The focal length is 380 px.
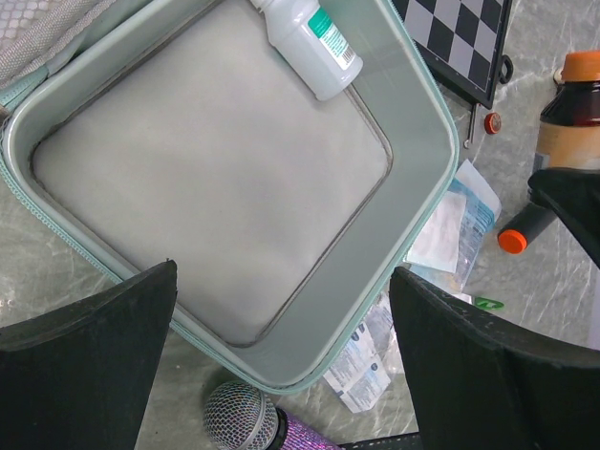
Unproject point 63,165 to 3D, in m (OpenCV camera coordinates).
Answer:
(-0.148, -0.037, 0.230)

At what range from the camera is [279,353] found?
270mm

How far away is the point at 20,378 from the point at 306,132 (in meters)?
0.28

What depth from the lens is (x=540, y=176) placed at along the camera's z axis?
25.2cm

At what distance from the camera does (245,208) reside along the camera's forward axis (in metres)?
0.29

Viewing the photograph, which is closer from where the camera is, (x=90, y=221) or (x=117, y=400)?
(x=117, y=400)

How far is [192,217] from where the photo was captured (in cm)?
27.3

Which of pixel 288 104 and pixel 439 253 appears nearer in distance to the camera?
pixel 288 104

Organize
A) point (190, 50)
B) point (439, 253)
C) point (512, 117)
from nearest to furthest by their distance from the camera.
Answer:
point (190, 50), point (439, 253), point (512, 117)

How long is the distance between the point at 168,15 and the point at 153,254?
0.15 meters

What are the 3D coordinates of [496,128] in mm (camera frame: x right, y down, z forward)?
(247, -121, 470)

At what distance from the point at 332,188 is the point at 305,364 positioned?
15.6 cm

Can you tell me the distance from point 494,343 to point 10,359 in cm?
8.9

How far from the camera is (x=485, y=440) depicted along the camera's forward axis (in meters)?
0.07

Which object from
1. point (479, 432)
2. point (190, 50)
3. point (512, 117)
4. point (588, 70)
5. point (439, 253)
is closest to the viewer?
point (479, 432)

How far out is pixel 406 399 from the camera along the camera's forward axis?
41.5 cm

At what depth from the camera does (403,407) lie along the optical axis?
414 mm

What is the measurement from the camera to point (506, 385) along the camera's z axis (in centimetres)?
6.5

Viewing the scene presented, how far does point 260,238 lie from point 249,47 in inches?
5.90

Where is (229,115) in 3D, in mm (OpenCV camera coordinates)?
(-54, -84, 285)

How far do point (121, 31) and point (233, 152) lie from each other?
122mm

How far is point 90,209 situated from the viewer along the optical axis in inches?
9.40

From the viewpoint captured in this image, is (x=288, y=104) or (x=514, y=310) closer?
(x=288, y=104)
